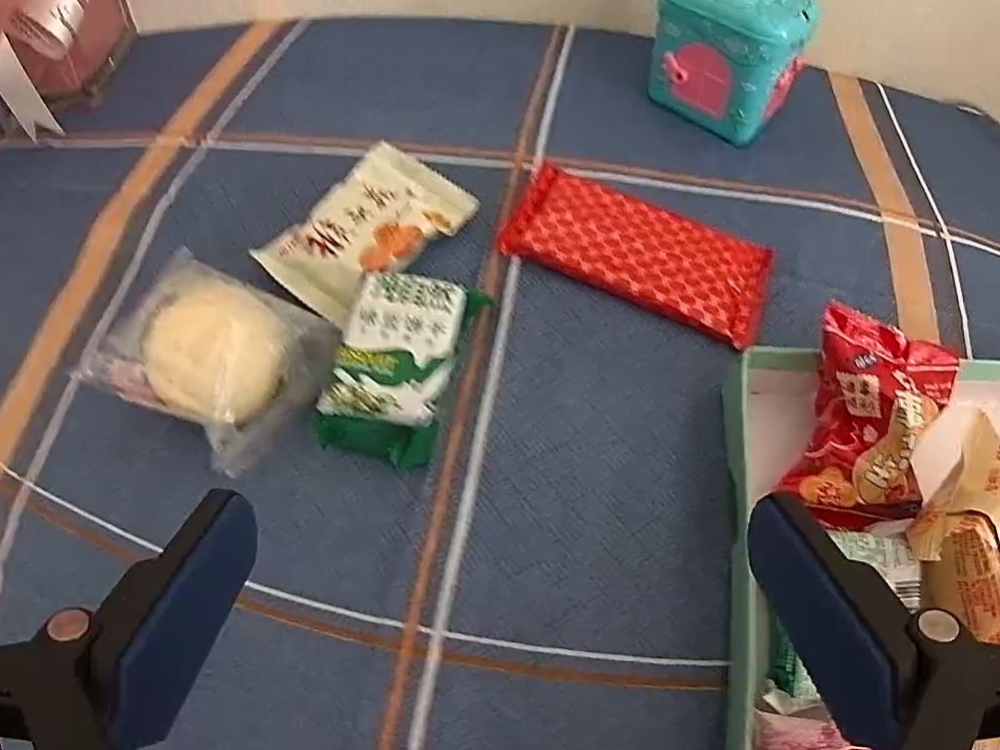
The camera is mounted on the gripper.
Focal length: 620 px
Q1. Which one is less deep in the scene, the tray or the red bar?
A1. tray

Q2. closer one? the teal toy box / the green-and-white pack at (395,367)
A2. green-and-white pack

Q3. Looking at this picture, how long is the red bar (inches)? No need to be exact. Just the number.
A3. 5

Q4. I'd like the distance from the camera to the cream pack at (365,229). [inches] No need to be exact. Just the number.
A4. 10

